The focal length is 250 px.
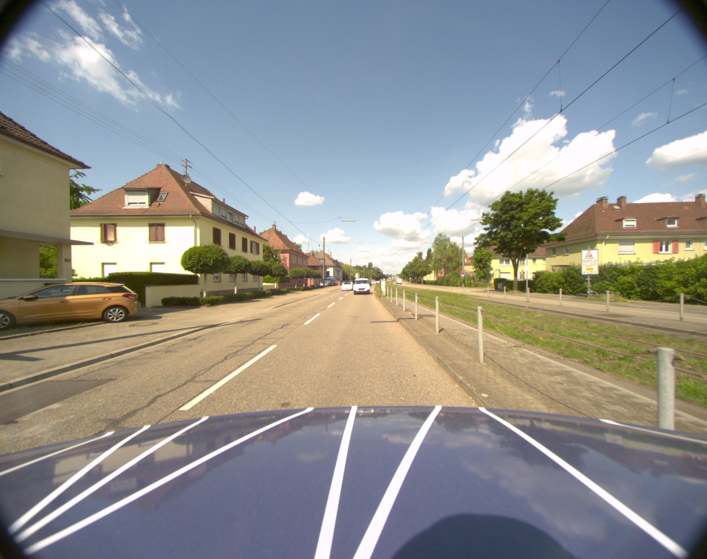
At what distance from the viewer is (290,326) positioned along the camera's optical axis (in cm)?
943

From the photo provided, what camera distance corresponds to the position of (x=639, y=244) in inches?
1074

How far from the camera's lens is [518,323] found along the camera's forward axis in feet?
31.7

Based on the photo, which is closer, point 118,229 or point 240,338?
point 240,338

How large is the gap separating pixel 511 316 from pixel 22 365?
624 inches

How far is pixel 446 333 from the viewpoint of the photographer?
7.28 meters

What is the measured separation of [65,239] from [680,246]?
166 feet

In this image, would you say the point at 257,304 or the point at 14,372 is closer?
the point at 14,372

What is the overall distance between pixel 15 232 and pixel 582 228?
152ft

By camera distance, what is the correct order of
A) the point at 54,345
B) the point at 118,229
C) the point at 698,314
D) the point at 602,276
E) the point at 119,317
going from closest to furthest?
the point at 54,345 < the point at 119,317 < the point at 698,314 < the point at 118,229 < the point at 602,276

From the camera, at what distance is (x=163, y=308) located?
14783 mm

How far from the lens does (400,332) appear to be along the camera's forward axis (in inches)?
315

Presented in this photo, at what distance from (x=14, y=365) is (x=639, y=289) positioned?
31.4 m

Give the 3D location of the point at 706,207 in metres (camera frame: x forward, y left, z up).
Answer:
(29.95, -42.38, 9.03)

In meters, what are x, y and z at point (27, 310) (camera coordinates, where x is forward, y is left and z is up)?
(7.83, 10.31, -0.89)

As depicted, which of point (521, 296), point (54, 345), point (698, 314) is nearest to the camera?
point (54, 345)

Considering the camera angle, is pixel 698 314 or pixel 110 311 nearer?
pixel 110 311

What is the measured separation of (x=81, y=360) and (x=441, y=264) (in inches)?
2885

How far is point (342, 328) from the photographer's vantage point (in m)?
8.72

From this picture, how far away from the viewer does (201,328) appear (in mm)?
9067

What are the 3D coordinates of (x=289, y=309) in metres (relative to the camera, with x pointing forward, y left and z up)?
(15.14, 4.00, -1.67)

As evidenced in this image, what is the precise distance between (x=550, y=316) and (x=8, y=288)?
21902 millimetres

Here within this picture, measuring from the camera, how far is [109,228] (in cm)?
1933
